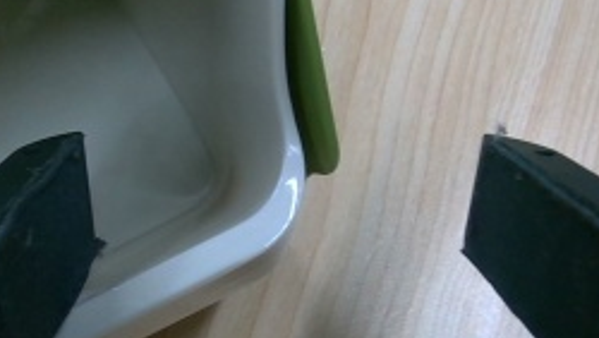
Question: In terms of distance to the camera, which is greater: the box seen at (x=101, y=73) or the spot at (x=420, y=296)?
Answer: The box seen at (x=101, y=73) is the more distant one.

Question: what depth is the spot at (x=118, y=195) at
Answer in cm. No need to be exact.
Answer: 15 centimetres from the camera.

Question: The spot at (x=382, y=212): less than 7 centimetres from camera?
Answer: Nope

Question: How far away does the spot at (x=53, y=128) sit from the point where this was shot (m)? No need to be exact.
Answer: 0.16 metres.

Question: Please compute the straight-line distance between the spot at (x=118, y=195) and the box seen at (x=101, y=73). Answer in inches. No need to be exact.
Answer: Roughly 2 inches in a straight line.

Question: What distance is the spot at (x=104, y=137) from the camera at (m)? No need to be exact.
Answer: 0.16 metres from the camera.

